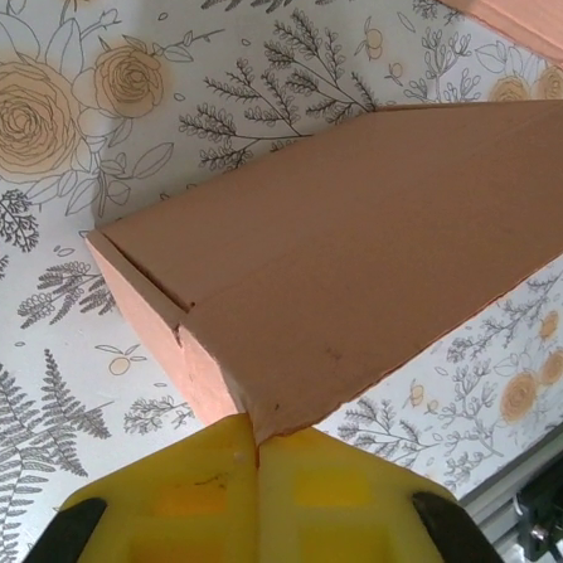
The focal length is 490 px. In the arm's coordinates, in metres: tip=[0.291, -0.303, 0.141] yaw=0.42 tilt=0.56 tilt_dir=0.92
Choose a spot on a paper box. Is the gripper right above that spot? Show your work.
Paper box: at (384, 248)
Where the gripper would land: (208, 391)
Error right in the picture ≈ 0.039 m
Error up in the picture ≈ 0.032 m
Picture right, in the arm's axes = (cos(yaw), sin(yaw)) = (cos(0.42), sin(0.42)) = (0.913, 0.408)
Picture up, in the arm's axes = (-sin(yaw), cos(yaw)) = (-0.408, 0.913)
Move = error right · picture right + error up · picture up = 0.039 · (0.913, 0.408) + 0.032 · (-0.408, 0.913) = (0.023, 0.045) m
Goal = tip + move = (0.291, -0.303) + (0.023, 0.045) = (0.314, -0.258) m
Length of the move = √(0.023² + 0.045²) = 0.051 m
Lined up (within 0.02 m)? 0.051 ≥ 0.02, so no
